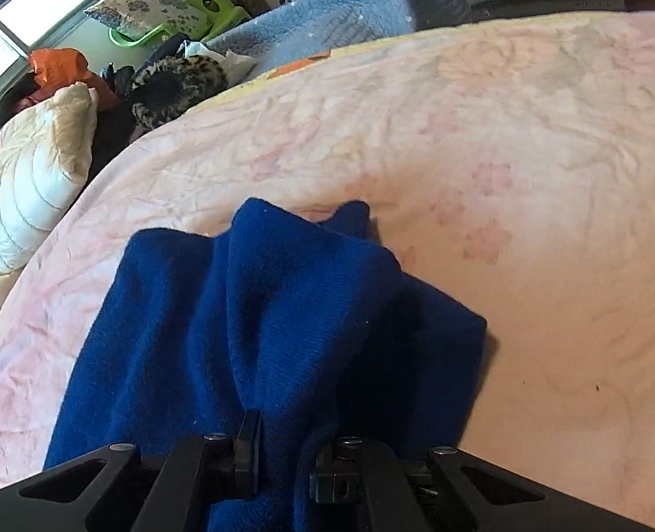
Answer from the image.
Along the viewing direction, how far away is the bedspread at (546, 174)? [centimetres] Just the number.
19.3
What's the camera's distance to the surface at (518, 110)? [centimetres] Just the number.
22.9
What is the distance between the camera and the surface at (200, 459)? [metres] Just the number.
0.080
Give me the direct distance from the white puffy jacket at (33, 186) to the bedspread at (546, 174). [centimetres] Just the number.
64.0
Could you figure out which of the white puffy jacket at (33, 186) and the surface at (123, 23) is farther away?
surface at (123, 23)
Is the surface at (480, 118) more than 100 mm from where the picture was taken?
yes
